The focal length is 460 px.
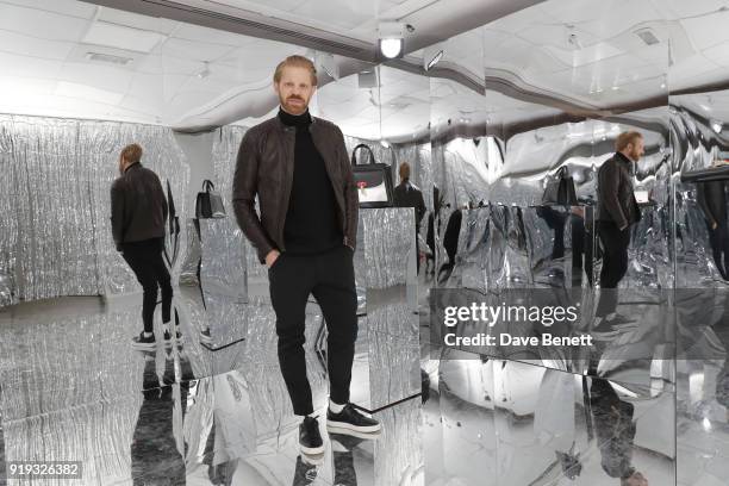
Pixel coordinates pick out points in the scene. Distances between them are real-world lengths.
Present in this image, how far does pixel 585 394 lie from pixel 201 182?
2.09m

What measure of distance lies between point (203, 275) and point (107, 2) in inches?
54.6

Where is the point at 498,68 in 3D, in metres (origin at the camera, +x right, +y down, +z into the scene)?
(0.75, -0.97, 2.57)

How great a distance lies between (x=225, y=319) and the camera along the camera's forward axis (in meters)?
2.52

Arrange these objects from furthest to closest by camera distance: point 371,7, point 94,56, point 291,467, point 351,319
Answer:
point 371,7 > point 94,56 > point 351,319 > point 291,467

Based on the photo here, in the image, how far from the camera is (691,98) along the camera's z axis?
3816 millimetres

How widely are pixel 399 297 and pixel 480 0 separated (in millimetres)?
2036

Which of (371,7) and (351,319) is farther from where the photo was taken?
(371,7)

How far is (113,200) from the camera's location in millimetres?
2211

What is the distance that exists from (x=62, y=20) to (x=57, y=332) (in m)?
1.44

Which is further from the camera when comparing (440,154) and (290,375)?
(440,154)

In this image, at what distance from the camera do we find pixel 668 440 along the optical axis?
1583 millimetres

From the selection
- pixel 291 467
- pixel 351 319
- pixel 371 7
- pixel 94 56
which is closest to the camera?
pixel 291 467

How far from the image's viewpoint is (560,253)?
2.39m

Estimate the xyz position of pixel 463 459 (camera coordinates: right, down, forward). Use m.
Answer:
(0.33, 0.72, 1.54)

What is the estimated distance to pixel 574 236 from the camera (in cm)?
232

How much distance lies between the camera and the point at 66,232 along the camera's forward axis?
7.01 ft

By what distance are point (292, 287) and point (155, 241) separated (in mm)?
1001

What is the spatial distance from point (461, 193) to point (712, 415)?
1.70 metres

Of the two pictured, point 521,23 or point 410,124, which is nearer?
point 521,23

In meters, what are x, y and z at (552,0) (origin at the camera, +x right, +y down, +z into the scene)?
(0.95, -1.22, 2.33)

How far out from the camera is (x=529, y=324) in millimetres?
2627

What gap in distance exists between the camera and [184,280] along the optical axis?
2.40 m
